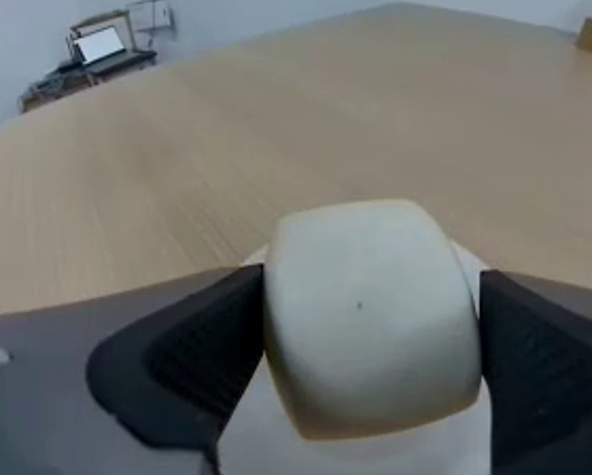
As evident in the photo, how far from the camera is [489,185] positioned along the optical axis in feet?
0.703

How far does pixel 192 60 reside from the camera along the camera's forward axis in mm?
498

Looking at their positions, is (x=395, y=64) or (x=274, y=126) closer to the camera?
(x=274, y=126)

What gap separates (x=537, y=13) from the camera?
1.401 ft

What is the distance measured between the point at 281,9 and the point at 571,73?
42.23 inches

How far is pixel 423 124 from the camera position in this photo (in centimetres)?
28.0

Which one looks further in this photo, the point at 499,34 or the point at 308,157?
the point at 499,34

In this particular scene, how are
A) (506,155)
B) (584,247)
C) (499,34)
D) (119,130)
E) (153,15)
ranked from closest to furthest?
(584,247), (506,155), (119,130), (499,34), (153,15)

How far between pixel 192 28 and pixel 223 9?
444mm

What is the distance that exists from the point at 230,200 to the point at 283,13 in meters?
1.104

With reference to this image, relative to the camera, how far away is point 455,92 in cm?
30.8

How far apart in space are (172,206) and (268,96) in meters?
0.187

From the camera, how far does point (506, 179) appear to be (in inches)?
8.40

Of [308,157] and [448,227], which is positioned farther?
[308,157]

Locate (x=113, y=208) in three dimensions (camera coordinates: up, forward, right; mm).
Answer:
(16, 272, -155)

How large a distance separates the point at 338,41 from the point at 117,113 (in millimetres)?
365

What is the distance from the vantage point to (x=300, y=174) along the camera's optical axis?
0.859 feet

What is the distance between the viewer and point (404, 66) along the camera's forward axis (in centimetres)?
37.1

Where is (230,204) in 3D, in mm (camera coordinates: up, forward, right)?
(24, 253, -50)

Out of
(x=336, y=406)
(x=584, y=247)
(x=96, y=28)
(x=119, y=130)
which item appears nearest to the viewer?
(x=336, y=406)

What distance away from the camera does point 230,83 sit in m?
0.407

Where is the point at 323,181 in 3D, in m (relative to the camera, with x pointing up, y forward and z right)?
(0.043, 0.253, 0.021)

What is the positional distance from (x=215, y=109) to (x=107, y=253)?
205 millimetres
